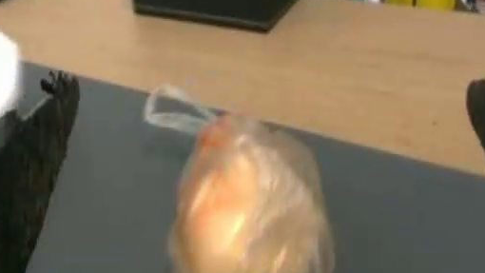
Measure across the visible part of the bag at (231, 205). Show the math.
Physical size ≈ 8.1 cm
Edge pixels: (176, 215), (321, 190)
Size in pixels = √((321 − 176)² + (215 − 190)²) = 147 px
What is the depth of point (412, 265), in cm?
27.0
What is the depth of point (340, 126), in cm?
38.7
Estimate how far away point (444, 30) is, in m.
0.504
